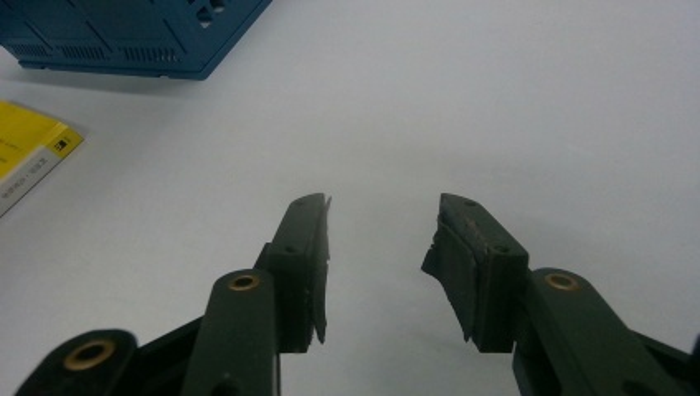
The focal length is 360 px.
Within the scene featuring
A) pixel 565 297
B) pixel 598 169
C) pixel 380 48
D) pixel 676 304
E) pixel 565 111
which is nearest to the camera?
pixel 565 297

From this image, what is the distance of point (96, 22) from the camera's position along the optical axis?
25.9 centimetres

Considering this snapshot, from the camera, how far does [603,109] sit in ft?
0.553

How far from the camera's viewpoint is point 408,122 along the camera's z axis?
0.634 feet

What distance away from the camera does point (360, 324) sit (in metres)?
0.139

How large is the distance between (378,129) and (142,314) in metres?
0.147

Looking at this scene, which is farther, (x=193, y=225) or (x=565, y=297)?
(x=193, y=225)

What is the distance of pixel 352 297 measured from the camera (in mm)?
146

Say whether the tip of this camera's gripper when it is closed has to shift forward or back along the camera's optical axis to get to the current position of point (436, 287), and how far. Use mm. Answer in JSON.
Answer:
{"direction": "forward", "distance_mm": 28}

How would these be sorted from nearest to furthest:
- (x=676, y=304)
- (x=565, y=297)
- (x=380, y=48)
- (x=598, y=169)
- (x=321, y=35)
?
(x=565, y=297), (x=676, y=304), (x=598, y=169), (x=380, y=48), (x=321, y=35)

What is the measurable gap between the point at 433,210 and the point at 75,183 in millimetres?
229

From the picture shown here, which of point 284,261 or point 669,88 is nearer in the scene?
point 284,261

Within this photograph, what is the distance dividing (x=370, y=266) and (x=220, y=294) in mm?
93

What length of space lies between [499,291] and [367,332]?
0.076 metres

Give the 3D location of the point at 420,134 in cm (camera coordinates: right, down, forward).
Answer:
(3.7, -3.3, 18.6)

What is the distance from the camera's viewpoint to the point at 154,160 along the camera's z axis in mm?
226

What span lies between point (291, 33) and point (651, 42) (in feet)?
0.737

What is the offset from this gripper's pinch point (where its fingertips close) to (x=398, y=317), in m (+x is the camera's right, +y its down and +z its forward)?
(0.010, 0.039, 0.025)

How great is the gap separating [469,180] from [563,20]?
0.424 ft

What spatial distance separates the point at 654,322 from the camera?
11.6 centimetres

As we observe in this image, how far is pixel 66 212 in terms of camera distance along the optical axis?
0.218m

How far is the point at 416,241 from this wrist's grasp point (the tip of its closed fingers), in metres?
0.047

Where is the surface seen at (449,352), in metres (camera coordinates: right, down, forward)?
(0.035, 0.054, 0.126)

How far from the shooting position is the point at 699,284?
0.119 m

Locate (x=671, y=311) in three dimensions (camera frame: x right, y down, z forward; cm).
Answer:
(10.5, 3.7, 11.7)

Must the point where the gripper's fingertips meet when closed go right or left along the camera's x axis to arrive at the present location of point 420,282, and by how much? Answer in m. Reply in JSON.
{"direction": "right", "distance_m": 0.019}
